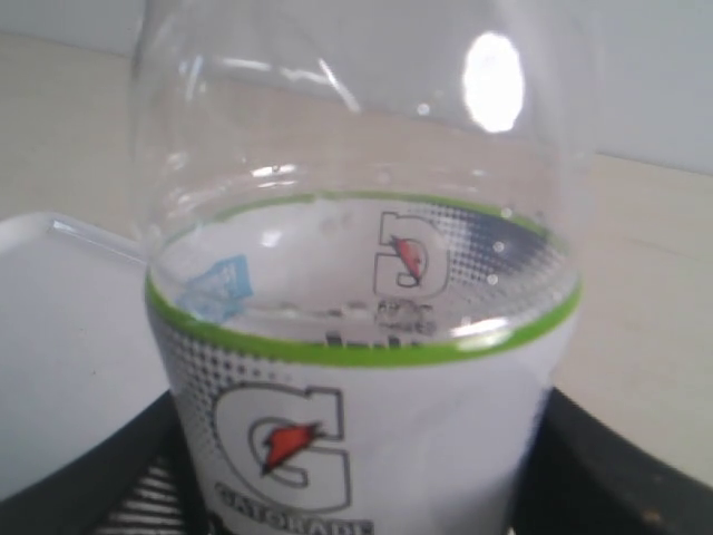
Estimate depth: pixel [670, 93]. 17.3 inches
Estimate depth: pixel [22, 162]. 17.8 inches
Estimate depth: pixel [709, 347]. 12.3 inches
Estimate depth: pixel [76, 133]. 19.5 inches
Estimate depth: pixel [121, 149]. 18.7 inches
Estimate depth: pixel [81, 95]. 22.2 inches
